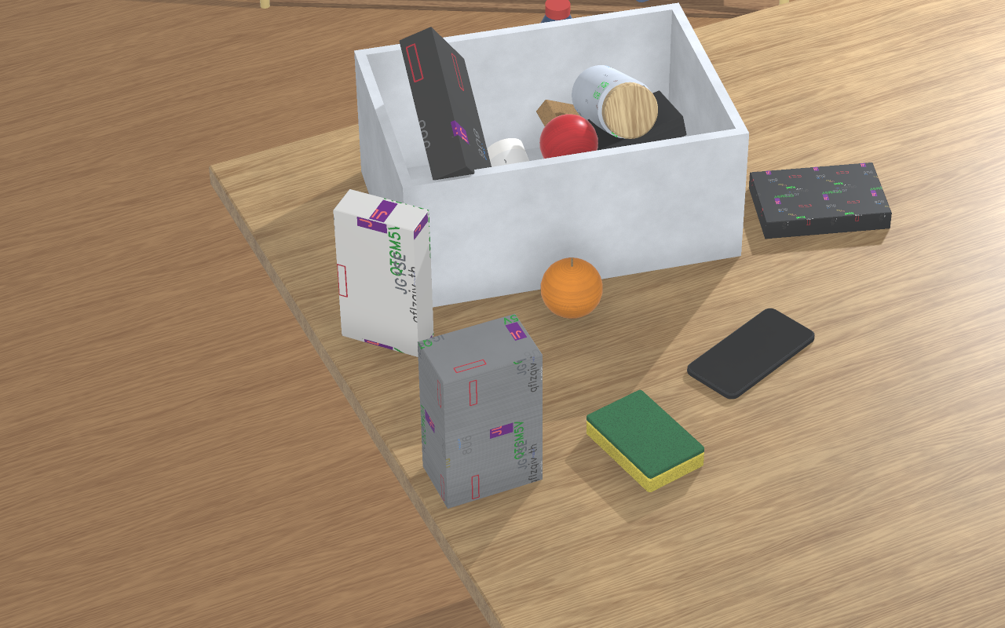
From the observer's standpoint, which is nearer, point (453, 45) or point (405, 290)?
point (405, 290)

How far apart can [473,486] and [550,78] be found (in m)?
0.600

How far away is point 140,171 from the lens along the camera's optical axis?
3958 millimetres

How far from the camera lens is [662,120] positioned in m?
2.746

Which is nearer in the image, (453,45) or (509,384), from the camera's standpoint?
(509,384)

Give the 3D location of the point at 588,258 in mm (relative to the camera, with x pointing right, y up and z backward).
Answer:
(94, 61, -2756)

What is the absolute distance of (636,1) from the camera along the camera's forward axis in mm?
4295

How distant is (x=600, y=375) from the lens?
265.8 cm

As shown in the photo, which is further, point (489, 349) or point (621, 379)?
point (621, 379)

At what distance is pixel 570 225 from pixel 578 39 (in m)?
0.268

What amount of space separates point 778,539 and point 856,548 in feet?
0.252

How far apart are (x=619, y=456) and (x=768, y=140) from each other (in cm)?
58.4

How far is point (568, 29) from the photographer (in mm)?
2862

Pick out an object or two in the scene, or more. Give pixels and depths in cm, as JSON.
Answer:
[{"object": "sponge", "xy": [645, 440], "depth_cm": 254.4}, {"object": "box", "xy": [481, 410], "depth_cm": 244.2}]

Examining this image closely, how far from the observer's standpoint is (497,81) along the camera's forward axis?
2884 mm

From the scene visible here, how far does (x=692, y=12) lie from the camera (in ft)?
14.001

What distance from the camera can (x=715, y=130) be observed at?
9.131 ft

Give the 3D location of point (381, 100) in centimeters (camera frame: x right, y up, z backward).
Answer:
(-13.2, 23.3, -274.9)
